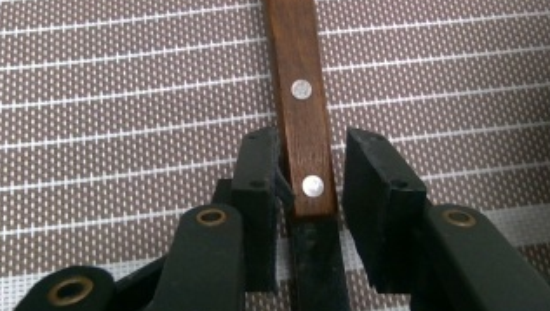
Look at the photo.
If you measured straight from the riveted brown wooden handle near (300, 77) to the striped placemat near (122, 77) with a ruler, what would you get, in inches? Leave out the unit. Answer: 2.3
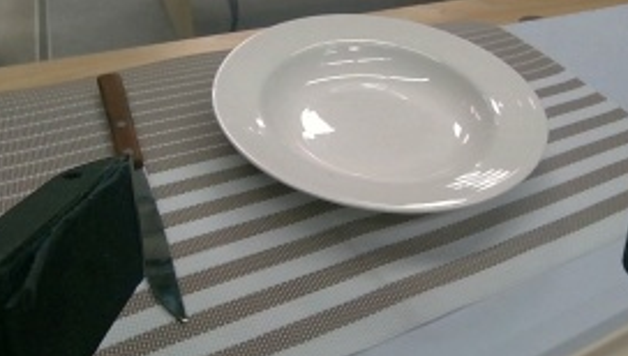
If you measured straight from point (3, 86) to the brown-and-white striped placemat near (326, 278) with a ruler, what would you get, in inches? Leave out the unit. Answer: 12.2
